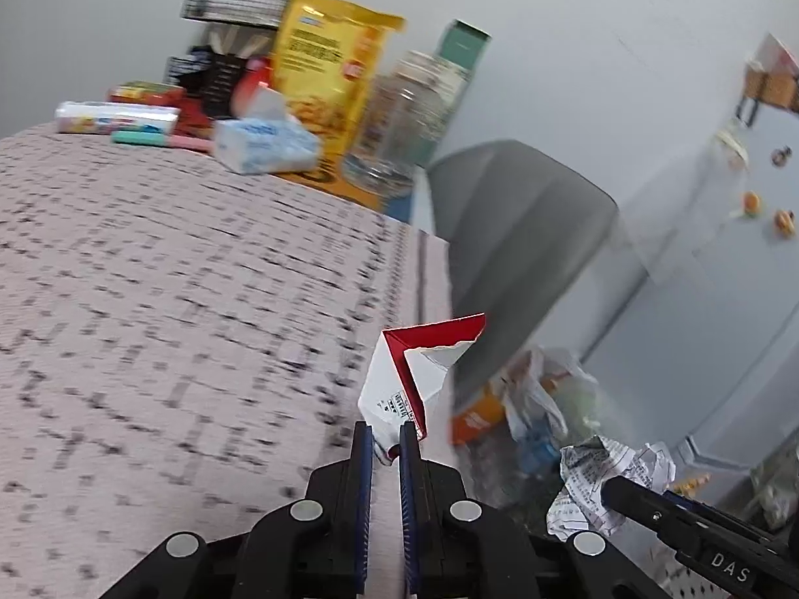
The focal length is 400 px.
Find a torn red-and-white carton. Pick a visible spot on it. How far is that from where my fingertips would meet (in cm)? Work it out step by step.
Where the fingertips would meet: at (380, 437), depth ≈ 13.1 cm
Torn red-and-white carton: at (412, 360), depth ≈ 15.5 cm
Ahead = object depth - fingertip depth = 15.5 - 13.1 = 2.4 cm
Right of the fingertips ≈ 1.2 cm
Down from the fingertips ≈ -2.4 cm
Distance = sqrt(ahead^2 + right^2 + down^2) = sqrt(2.4^2 + 1.2^2 + (-2.4)^2) = 3.6 cm
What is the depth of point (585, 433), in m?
0.883
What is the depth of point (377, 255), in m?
0.436
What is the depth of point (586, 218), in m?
0.653
